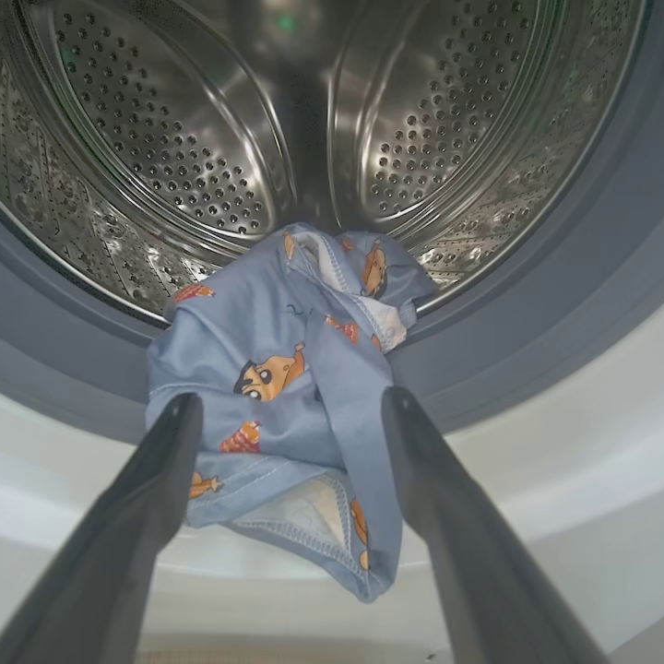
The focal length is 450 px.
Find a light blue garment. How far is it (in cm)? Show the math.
Pixel: (282, 328)
Opposite edges: (262, 540), (304, 224)
Size in pixels = sqrt((304 - 262)^2 + (540 - 224)^2) = 319 px
True size ≈ 16.7 cm
Distance from the camera = focal length * true size / size in pixels = 450 * 16.7 / 319 = 23.6 cm
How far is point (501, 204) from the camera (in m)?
0.46
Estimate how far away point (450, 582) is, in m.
0.07
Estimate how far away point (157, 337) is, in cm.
24.0
